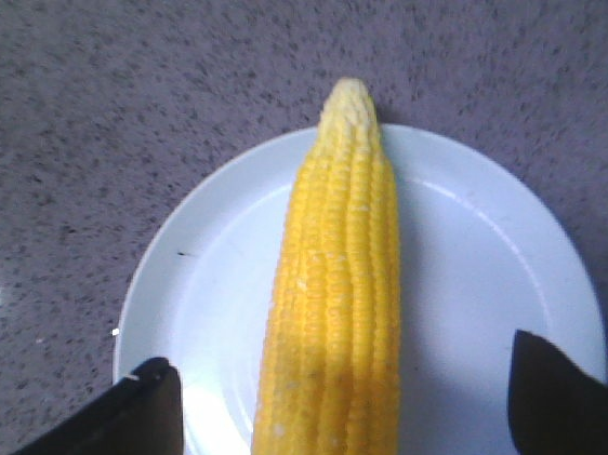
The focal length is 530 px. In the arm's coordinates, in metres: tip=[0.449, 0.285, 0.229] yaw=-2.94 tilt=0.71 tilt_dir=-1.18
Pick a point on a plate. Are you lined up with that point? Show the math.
Plate: pixel (491, 267)
Where the gripper would land if it went straight down: (382, 405)
Error right in the picture ≈ 0.043 m
Error up in the picture ≈ 0.054 m
Picture right, in the arm's axes = (cos(yaw), sin(yaw)) = (cos(-2.94), sin(-2.94)) = (-0.980, -0.200)
Picture up, in the arm's axes = (-sin(yaw), cos(yaw)) = (0.200, -0.980)
Move = error right * picture right + error up * picture up = 0.043 * (-0.980, -0.200) + 0.054 * (0.200, -0.980) = (-0.031, -0.062) m
New position = tip + move = (0.449, 0.285) + (-0.031, -0.062) = (0.418, 0.223) m
Length of the move = sqrt((-0.031)^2 + (-0.062)^2) = 0.069 m
Lined up (within 0.02 m)? 0.069 >= 0.02, so no
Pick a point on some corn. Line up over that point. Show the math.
Corn: pixel (324, 453)
Where the gripper would land if it went straight down: (382, 405)
Error right in the picture ≈ -0.018 m
Error up in the picture ≈ -0.014 m
Picture right, in the arm's axes = (cos(yaw), sin(yaw)) = (cos(-2.94), sin(-2.94)) = (-0.980, -0.200)
Picture up, in the arm's axes = (-sin(yaw), cos(yaw)) = (0.200, -0.980)
Move = error right * picture right + error up * picture up = -0.018 * (-0.980, -0.200) + (-0.014) * (0.200, -0.980) = (0.015, 0.017) m
New position = tip + move = (0.449, 0.285) + (0.015, 0.017) = (0.464, 0.302) m
Length of the move = sqrt(0.015^2 + 0.017^2) = 0.023 m
Lined up already (within 0.02 m)? 0.023 >= 0.02, so no
